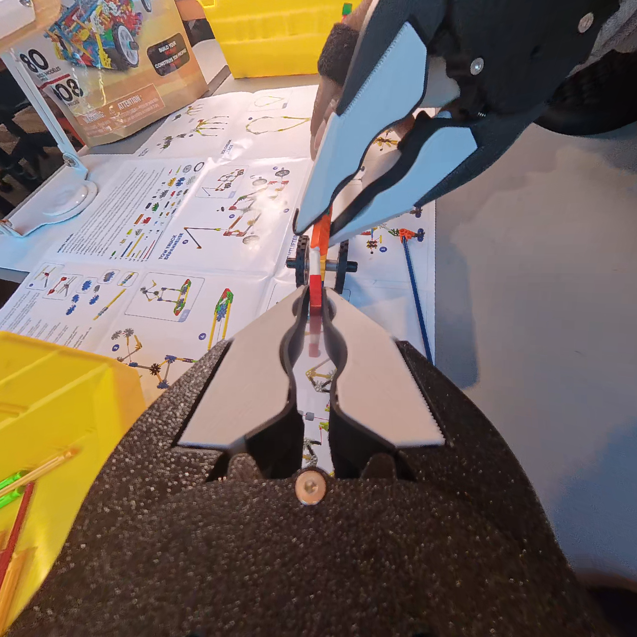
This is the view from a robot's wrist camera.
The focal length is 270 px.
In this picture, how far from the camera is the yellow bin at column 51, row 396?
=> 16.8cm
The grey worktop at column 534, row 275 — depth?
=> 21.2cm
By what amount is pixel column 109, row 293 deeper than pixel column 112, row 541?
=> 22.7cm
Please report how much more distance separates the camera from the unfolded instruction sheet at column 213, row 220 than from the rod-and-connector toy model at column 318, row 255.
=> 15.6cm
